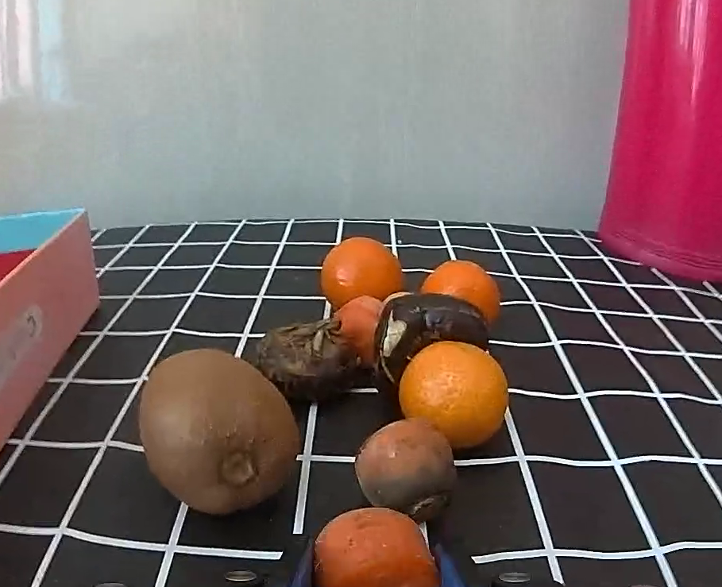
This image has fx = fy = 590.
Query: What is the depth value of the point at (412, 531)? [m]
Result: 0.138 meters
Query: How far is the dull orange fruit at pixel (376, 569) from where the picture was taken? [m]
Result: 0.129 meters
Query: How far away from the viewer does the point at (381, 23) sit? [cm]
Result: 45.8 centimeters
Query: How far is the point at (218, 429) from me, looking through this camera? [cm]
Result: 16.0 centimeters
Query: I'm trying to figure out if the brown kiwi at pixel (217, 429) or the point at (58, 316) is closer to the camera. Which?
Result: the brown kiwi at pixel (217, 429)
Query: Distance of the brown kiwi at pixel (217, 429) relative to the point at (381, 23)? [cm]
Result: 40.2 centimeters
